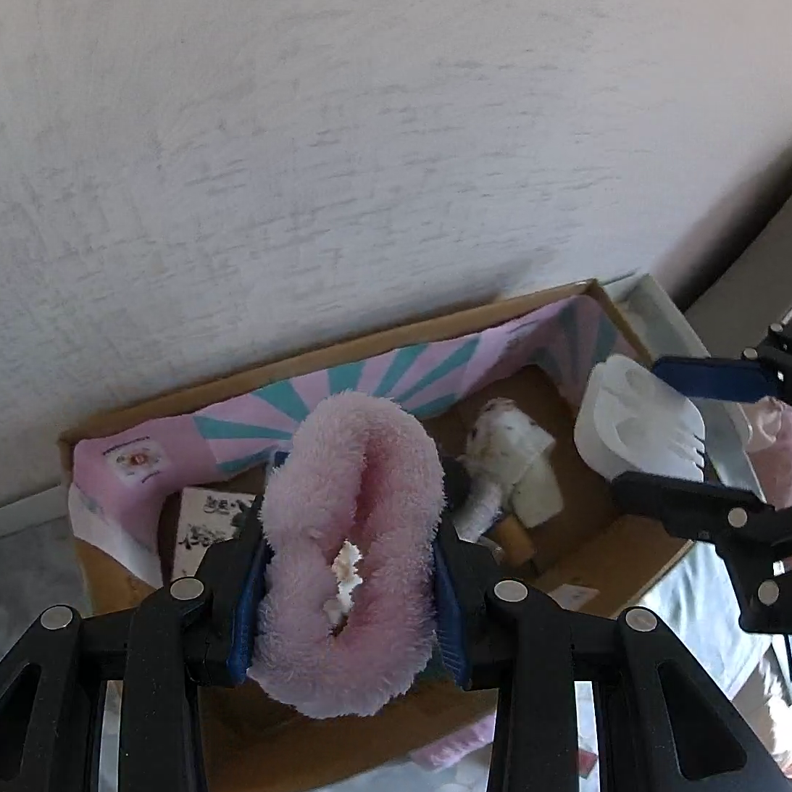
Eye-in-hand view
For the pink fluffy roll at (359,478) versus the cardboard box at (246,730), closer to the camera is the pink fluffy roll.
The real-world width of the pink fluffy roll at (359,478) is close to 3 centimeters.
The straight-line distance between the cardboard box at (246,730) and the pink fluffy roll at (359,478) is 20 centimeters.
